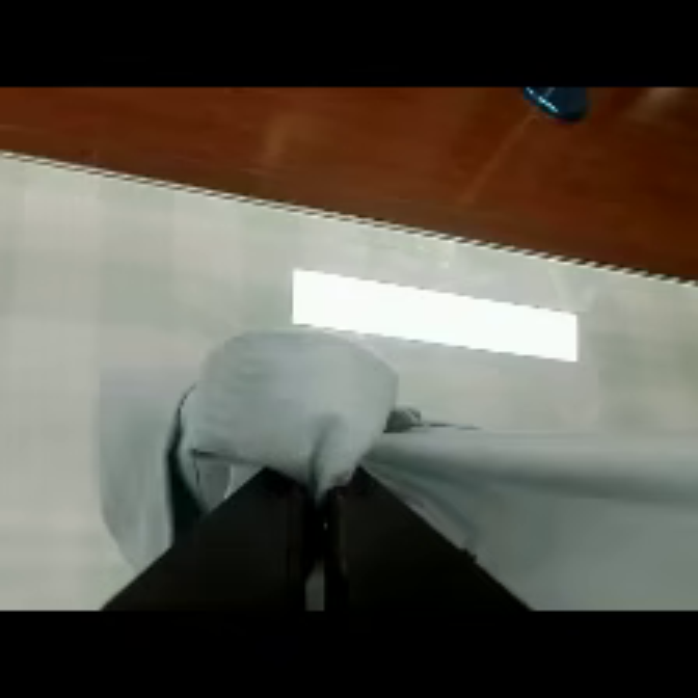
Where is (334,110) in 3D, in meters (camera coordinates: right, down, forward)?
(0.007, -0.170, 0.509)

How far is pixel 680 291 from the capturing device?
554mm

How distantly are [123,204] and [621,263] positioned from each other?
0.35 meters

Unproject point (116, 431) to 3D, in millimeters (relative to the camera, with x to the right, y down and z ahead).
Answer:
(-95, 32, 341)

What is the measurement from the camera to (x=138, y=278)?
0.39 m

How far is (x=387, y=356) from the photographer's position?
16.63 inches

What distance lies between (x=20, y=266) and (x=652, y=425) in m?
0.38

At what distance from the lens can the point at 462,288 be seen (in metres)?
0.47

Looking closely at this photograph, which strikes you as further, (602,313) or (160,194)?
(602,313)

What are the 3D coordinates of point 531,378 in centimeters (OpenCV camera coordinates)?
(12.5, 1.1, 45.4)

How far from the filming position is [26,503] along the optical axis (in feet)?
1.02

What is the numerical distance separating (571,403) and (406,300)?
0.391ft

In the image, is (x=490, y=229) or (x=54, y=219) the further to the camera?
(x=490, y=229)

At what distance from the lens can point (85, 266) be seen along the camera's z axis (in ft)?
1.25

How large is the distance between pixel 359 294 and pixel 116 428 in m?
0.17

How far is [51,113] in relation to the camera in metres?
0.42

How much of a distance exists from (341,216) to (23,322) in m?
0.20

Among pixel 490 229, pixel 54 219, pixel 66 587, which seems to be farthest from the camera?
pixel 490 229

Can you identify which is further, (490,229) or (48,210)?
(490,229)

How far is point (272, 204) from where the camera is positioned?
44.6 centimetres

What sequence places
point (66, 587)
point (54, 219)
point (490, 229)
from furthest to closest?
point (490, 229) → point (54, 219) → point (66, 587)

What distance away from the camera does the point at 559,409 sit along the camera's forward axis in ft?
1.48

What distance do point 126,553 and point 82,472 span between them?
0.04m
